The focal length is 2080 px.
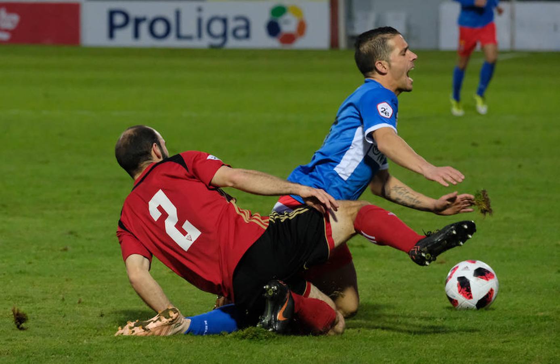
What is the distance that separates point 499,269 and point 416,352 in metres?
4.94

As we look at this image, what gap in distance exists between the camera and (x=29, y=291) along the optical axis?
13516 mm

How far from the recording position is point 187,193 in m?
10.8

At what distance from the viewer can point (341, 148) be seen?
11.6 meters

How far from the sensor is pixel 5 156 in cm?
2683

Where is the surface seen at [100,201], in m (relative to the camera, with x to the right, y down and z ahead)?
(-1.81, 0.20, 20.94)

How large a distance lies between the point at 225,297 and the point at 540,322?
1995mm

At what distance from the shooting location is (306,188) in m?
10.5

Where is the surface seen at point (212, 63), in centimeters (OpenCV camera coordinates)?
(-200, -350, 6153)

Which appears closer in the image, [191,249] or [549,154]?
[191,249]

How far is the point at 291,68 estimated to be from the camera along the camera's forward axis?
5769cm

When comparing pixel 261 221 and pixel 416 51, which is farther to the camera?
pixel 416 51

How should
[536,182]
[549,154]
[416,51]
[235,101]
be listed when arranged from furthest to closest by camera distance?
[416,51] > [235,101] > [549,154] > [536,182]

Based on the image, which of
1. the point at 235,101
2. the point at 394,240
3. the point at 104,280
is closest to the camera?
the point at 394,240

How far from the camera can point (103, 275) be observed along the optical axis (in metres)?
14.8

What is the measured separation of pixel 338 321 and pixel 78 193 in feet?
35.6

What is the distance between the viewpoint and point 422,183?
23.2 m

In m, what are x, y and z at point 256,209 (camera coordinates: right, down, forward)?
(-0.22, 0.27, 19.95)

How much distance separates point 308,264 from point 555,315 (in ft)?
6.67

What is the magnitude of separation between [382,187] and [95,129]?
66.5 ft

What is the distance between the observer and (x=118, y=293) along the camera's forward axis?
1373cm

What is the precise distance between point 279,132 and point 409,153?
21331mm
